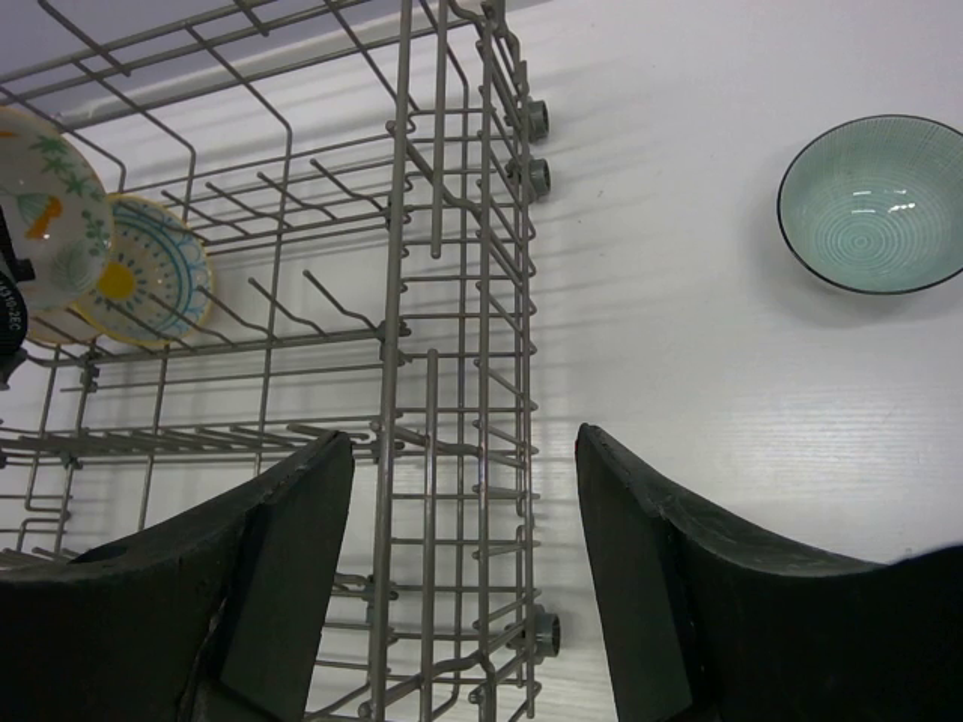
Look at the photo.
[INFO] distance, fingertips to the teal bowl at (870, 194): 350 millimetres
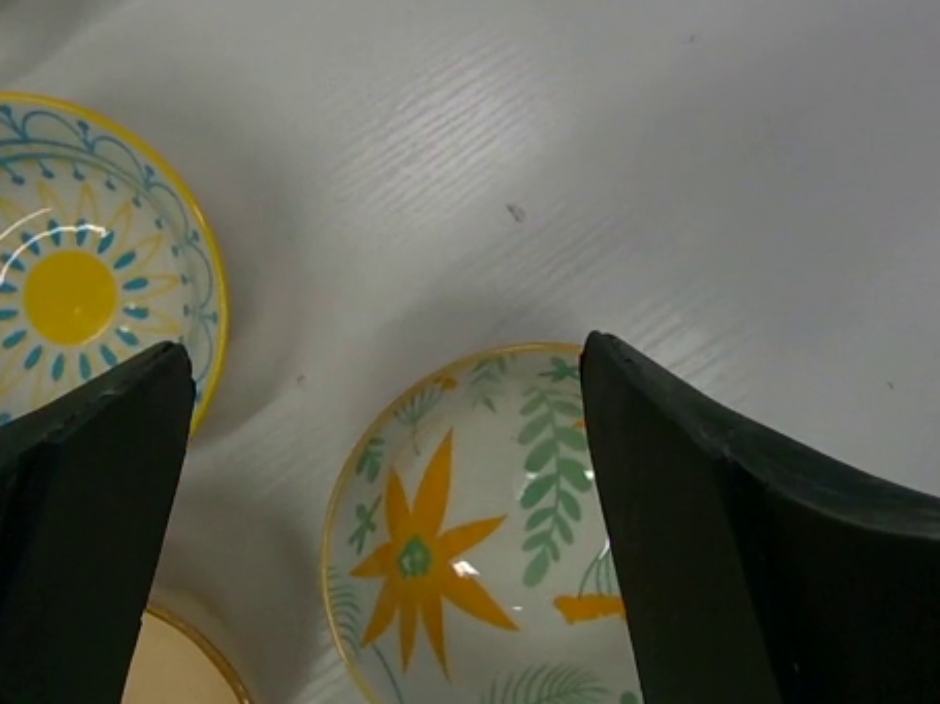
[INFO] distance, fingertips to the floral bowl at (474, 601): 145 millimetres
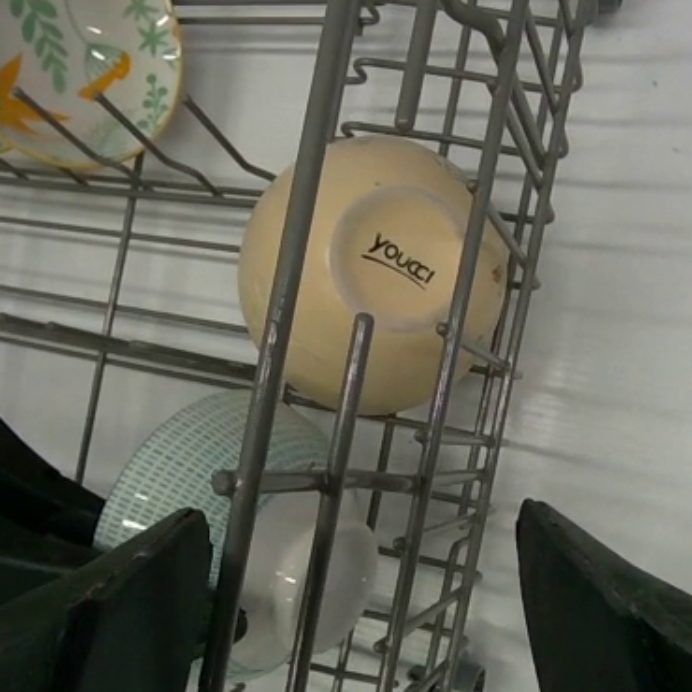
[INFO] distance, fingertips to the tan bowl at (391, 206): 134 millimetres
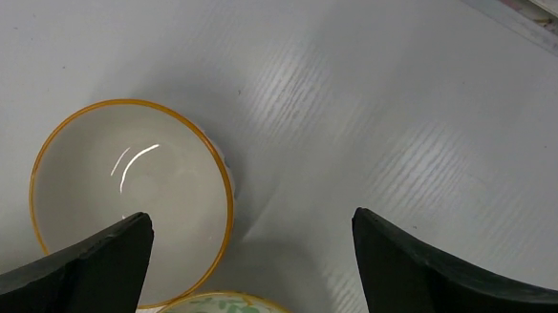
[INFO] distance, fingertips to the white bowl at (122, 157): 133 millimetres
